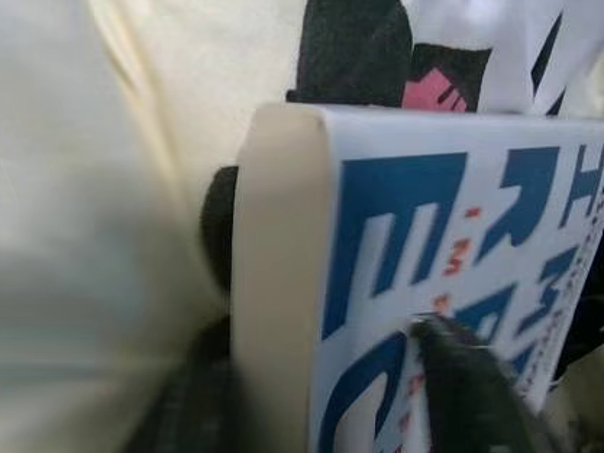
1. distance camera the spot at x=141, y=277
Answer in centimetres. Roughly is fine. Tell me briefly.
From where the picture was taken, the spot at x=141, y=277 is about 9 centimetres away.
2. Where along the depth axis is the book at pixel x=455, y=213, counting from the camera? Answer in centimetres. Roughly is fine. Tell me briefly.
Measured from the camera, the book at pixel x=455, y=213 is 10 centimetres away.
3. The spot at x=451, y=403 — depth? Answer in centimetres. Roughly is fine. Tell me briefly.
The distance between the lens and the spot at x=451, y=403 is 8 centimetres.
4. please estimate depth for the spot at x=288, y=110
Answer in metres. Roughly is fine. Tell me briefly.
From the lens, the spot at x=288, y=110 is about 0.08 metres away.
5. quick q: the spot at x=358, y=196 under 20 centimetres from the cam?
yep
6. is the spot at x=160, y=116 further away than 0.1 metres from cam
nope
